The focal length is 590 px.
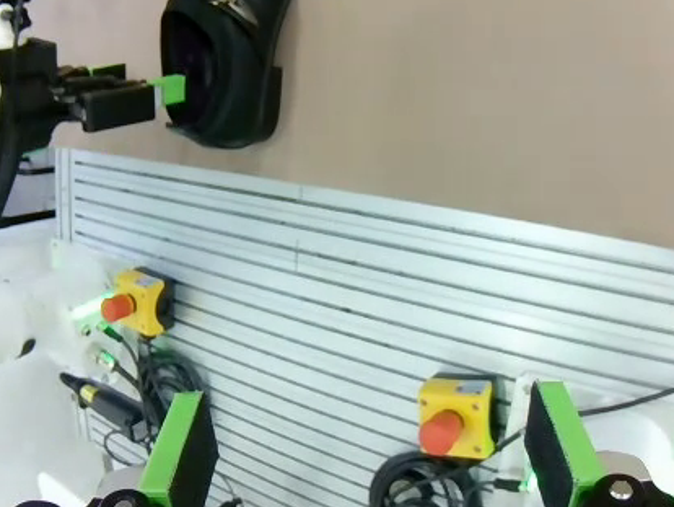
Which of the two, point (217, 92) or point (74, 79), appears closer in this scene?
point (74, 79)

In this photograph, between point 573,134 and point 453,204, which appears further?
point 453,204

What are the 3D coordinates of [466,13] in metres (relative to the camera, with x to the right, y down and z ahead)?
(0.100, -0.186, 0.426)

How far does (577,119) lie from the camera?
0.40 m

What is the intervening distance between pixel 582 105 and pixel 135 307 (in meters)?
0.66

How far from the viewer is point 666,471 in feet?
1.64

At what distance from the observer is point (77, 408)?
1108mm

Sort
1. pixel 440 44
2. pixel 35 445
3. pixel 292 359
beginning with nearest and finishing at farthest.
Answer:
1. pixel 440 44
2. pixel 292 359
3. pixel 35 445

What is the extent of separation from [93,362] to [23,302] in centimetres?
16.5

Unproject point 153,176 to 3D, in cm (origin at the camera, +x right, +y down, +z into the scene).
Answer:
(-27.0, -11.1, 83.6)

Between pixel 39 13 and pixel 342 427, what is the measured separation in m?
0.70

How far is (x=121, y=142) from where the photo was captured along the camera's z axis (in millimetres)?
655

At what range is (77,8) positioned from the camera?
25.94 inches

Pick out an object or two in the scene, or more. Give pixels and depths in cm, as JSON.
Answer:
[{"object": "shoe", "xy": [228, 8], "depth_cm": 44.8}, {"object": "ribbed metal panel", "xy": [378, 300], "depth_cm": 68.2}]

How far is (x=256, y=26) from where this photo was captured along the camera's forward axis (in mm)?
465

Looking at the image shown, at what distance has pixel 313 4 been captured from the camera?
1.615ft

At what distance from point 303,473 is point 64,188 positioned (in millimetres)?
626

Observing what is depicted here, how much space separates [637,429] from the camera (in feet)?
1.69
